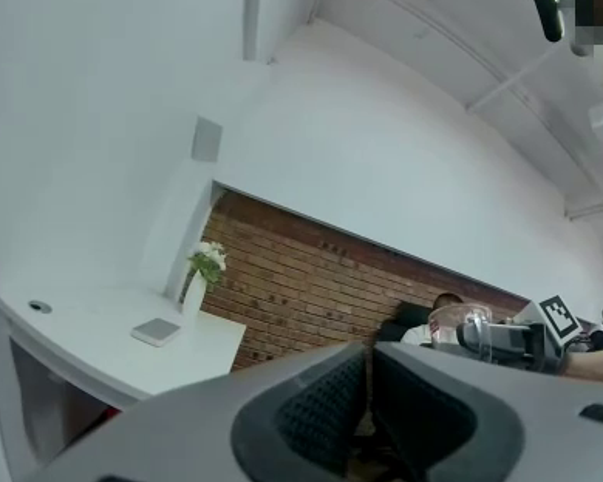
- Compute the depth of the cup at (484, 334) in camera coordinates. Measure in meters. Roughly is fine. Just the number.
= 0.17
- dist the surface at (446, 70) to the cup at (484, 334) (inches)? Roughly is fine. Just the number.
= 89
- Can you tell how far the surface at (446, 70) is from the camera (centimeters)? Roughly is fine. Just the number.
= 145
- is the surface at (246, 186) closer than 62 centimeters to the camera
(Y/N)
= N
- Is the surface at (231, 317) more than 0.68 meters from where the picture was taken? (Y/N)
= Y
